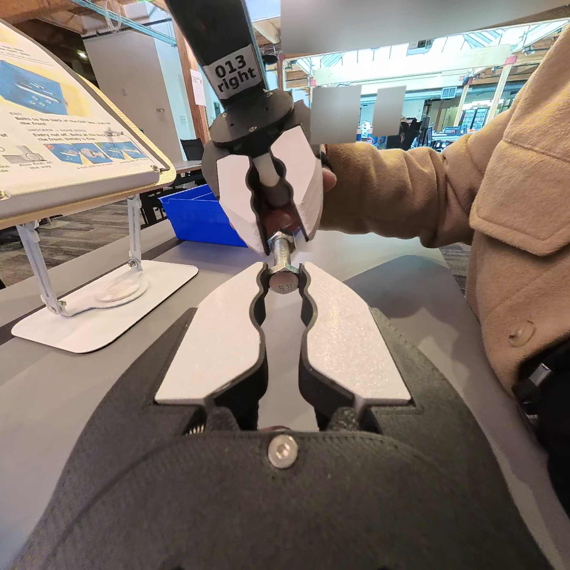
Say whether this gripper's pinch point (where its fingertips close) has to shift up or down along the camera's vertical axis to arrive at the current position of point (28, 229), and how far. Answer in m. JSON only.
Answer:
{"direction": "up", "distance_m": 0.048}

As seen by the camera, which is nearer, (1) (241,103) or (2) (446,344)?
(1) (241,103)

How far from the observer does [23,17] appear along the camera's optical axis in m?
3.952

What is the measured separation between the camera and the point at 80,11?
14.407 ft

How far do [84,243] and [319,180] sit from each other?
3.623 m

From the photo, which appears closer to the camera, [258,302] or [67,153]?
[258,302]

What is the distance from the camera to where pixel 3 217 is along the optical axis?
0.726ft

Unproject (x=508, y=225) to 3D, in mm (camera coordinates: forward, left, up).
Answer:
(207, -194, 51)

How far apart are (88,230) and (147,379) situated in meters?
4.240

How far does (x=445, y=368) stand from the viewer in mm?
246

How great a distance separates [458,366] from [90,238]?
3837 millimetres

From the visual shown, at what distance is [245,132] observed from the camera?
0.186 m

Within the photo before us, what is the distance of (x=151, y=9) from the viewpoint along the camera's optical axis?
4.540 metres

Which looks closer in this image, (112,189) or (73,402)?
(73,402)

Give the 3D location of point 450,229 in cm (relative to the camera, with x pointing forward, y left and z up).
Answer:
(35.2, -24.4, 8.1)

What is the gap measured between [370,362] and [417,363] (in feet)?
0.046

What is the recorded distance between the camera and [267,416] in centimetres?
21.2

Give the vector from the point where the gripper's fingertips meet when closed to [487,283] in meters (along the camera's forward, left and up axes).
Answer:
(0.095, -0.202, -0.009)

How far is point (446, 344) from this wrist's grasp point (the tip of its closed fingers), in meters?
0.238

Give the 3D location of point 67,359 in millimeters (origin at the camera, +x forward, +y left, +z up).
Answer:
(279, 254, -87)

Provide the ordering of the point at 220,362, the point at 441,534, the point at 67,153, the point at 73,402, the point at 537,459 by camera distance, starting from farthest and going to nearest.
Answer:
the point at 67,153 → the point at 73,402 → the point at 537,459 → the point at 220,362 → the point at 441,534

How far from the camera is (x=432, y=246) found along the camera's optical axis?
389 mm

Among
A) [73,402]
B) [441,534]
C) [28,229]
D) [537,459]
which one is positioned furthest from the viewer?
[28,229]

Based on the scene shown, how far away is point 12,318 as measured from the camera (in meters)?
0.352

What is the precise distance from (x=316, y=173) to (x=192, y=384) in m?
0.142

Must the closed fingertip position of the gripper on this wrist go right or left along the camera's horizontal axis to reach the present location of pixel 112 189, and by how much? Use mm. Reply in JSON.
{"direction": "left", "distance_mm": 224}

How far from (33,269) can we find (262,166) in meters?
0.310
